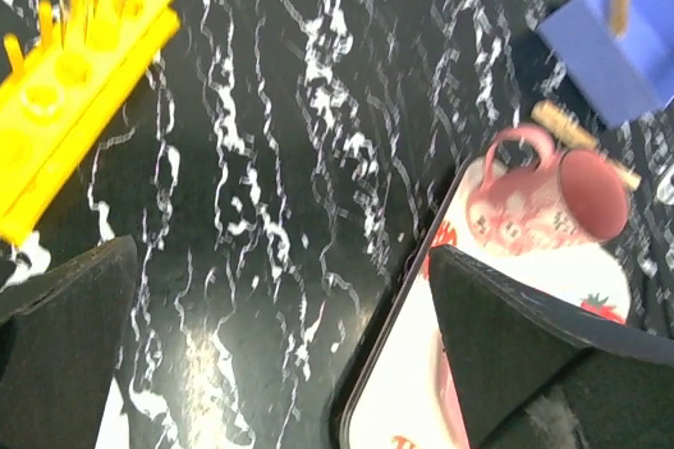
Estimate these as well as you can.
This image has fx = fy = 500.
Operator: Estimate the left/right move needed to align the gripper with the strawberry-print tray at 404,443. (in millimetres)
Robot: Right 100 mm
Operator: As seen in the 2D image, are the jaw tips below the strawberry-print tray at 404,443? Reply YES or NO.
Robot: NO
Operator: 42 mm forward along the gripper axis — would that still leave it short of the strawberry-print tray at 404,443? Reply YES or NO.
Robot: NO
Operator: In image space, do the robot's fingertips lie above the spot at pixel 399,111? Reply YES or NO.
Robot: NO
